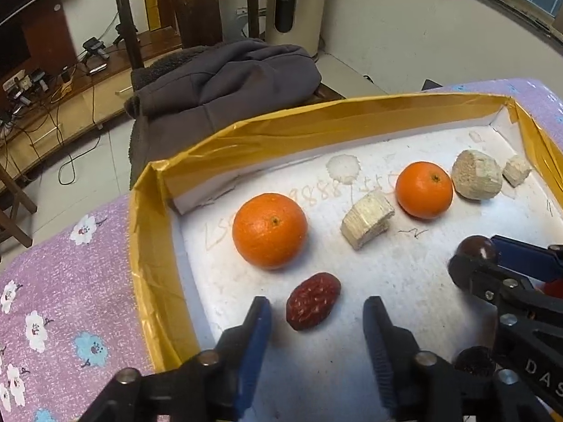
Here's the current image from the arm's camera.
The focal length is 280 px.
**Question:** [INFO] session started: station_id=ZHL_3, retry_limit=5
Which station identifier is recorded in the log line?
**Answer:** The station identifier recorded in the log line is ZHL_3.

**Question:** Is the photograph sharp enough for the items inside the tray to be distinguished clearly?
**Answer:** Yes, the items inside the tray are sharp enough to be distinguished clearly.

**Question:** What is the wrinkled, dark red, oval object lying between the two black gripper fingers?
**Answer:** It appears to be a dried red date.

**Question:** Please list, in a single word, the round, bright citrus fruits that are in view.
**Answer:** Oranges

**Question:** Tell me the distance between the camera and the dark brown round fruit near (476, 246). Answer in millimetres. A rough figure will do. Return JSON.
**Answer:** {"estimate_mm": 144}

**Question:** open gripper how much for the wrinkled red date near (312, 301), in millimetres? A rough figure will do. Return JSON.
**Answer:** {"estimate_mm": 19}

